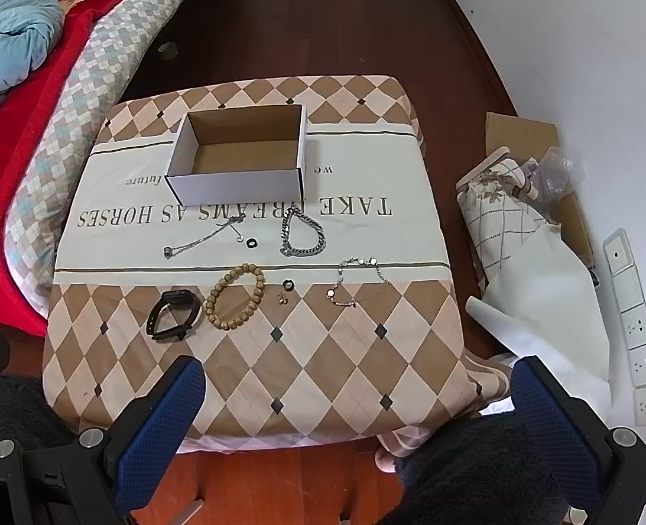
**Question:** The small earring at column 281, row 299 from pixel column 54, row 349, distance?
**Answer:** Around 35 cm, point to point.

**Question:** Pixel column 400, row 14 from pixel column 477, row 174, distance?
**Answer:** Around 120 cm, point to point.

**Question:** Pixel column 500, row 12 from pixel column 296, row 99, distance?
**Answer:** Around 110 cm, point to point.

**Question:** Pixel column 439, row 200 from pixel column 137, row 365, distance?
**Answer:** Around 90 cm, point to point.

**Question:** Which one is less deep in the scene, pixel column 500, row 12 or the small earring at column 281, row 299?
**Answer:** The small earring at column 281, row 299, by the look of it.

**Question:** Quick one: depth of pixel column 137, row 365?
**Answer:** It's 40 cm away.

